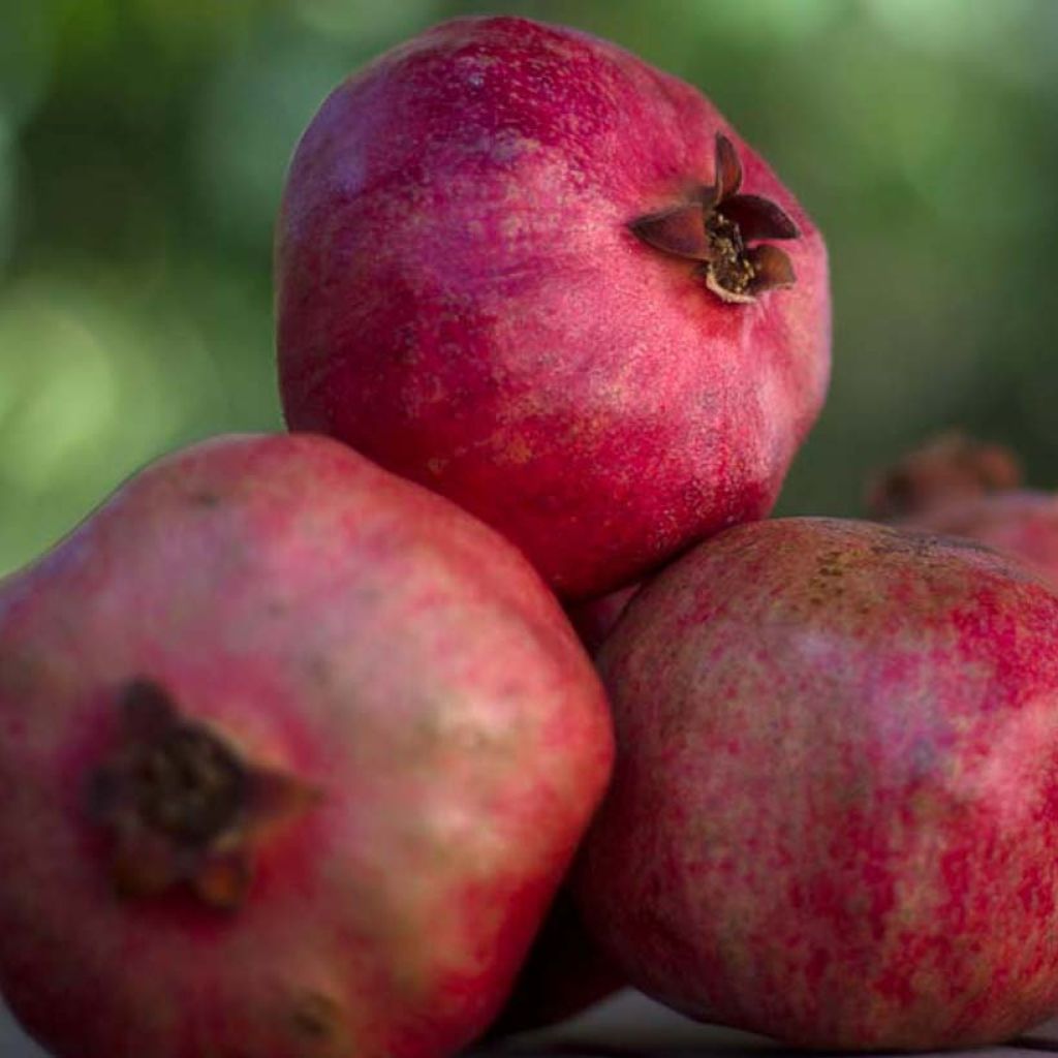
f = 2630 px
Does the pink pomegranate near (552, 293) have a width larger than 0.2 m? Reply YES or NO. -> NO.
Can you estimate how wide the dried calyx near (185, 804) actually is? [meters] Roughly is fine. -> 0.03 m.
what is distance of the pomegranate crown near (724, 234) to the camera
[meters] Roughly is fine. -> 0.41 m.
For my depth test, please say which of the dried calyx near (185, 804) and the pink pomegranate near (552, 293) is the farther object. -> The pink pomegranate.
